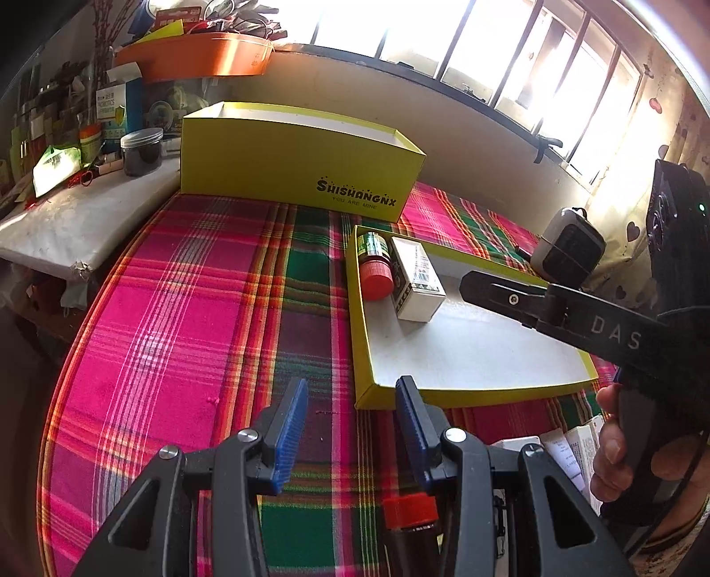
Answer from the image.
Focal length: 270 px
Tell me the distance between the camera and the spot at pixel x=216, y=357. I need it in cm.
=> 15.3 cm.
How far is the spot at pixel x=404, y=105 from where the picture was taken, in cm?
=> The spot at pixel x=404, y=105 sits about 44.5 cm away.
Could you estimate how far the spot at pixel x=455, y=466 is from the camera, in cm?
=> About 6.6 cm from the camera.
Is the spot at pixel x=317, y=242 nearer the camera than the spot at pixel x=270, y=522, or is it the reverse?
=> Going with the spot at pixel x=270, y=522.
